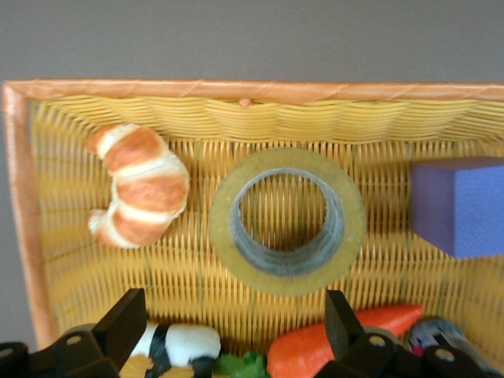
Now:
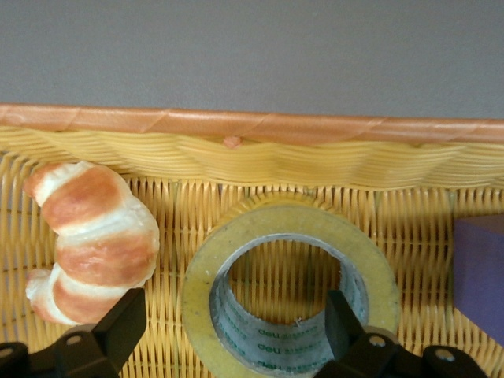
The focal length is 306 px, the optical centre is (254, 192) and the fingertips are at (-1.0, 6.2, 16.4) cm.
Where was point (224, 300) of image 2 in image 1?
[238, 228]
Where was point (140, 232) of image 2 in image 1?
[177, 174]
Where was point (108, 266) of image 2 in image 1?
[155, 196]
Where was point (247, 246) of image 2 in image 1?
[256, 178]
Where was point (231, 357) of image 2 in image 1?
[246, 262]
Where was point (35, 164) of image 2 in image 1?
[94, 127]
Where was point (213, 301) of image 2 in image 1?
[231, 219]
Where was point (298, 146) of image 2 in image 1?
[292, 105]
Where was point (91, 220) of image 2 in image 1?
[143, 163]
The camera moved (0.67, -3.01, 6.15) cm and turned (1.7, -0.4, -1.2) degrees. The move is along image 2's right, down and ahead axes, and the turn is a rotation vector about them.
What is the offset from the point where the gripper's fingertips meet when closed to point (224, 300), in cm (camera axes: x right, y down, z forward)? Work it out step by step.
In image 1: (238, 228)
Lens distortion: small
Without the rotation = (238, 228) rotated by (-1.7, 0.4, 1.2) degrees = (239, 237)
Parallax in y = 237 - 300 = -63 px
Pixels from centre = 237 - 192 = 45 px
Depth = (focal length * move down - pixels from centre * move ahead) / parallax = (306 * (-3.01) - 45 * 6.15) / (-63) = (-921.06 - 276.75) / (-63) = -1197.81 / (-63) = 19.0 cm
Right of the camera = (x - centre x) * depth / focal length = (224 - 254) * 19.0 / 306 = -1.9 cm
Down from the camera = (y - centre y) * depth / focal length = (300 - 192) * 19.0 / 306 = 6.7 cm
Offset = (right, down, depth) - fingertips = (-1.9, 6.7, 19.0) - (-1.0, 6.2, 16.4) = (-0.9, 0.5, 2.6) cm
Between the fingers? no
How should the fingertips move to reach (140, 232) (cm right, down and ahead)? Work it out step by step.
In image 1: (177, 174)
Lens distortion: small
Without the rotation = (177, 174) rotated by (-1.7, 0.4, 1.2) degrees = (180, 182)
Parallax in y = 182 - 232 = -50 px
Pixels from centre = 182 - 192 = -10 px
Depth = (focal length * move down - pixels from centre * move ahead) / parallax = (306 * (-3.01) - (-10) * 6.15) / (-50) = (-921.06 - (-61.5)) / (-50) = -859.56 / (-50) = 17.2 cm
Right of the camera = (x - centre x) * depth / focal length = (140 - 254) * 17.2 / 306 = -6.4 cm
Down from the camera = (y - centre y) * depth / focal length = (232 - 192) * 17.2 / 306 = 2.2 cm
Offset = (right, down, depth) - fingertips = (-6.4, 2.2, 17.2) - (-1.0, 6.2, 16.4) = (-5.4, -4.0, 0.8) cm
Between the fingers? no
